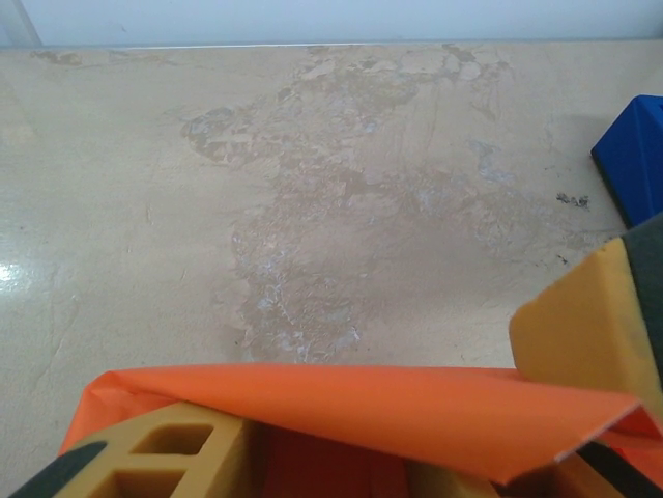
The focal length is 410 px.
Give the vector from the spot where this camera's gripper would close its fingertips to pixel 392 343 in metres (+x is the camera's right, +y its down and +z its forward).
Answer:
(0.042, 0.030, 0.173)

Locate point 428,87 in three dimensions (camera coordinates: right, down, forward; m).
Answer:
(0.112, -0.175, 0.445)

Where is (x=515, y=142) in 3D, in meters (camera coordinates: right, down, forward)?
(0.188, -0.104, 0.402)

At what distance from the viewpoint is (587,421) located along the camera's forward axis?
1.91 inches

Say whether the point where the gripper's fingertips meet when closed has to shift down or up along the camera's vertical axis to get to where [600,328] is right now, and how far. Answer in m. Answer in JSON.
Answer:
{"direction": "up", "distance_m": 0.018}

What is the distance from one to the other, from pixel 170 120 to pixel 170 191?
3.61 inches

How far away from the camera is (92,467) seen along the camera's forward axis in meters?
0.058

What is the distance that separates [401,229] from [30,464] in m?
0.275

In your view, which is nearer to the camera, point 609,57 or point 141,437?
point 141,437

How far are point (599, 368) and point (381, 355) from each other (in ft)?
0.629

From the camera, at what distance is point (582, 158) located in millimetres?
396

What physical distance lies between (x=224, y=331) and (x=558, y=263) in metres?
0.260

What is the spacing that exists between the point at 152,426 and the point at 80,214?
0.291 m

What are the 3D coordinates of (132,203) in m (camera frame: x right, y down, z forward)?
(-0.154, -0.034, 0.317)

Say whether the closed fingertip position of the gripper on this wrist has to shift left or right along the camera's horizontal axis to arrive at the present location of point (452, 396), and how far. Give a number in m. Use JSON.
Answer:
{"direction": "right", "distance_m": 0.016}

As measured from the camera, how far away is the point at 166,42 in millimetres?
521

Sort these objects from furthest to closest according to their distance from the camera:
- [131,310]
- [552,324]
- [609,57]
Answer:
1. [609,57]
2. [131,310]
3. [552,324]

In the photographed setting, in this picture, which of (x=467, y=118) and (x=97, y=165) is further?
(x=467, y=118)

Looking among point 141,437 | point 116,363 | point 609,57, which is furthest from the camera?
point 609,57

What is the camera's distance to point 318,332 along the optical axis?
0.267m

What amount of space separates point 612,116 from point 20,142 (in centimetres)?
59.4

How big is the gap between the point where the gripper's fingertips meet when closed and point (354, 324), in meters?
0.181

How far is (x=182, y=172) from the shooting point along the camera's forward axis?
340mm

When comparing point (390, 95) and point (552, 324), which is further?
point (390, 95)

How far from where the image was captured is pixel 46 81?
1.307ft

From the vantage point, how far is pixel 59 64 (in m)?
0.416

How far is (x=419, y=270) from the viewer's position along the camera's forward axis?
11.92 inches
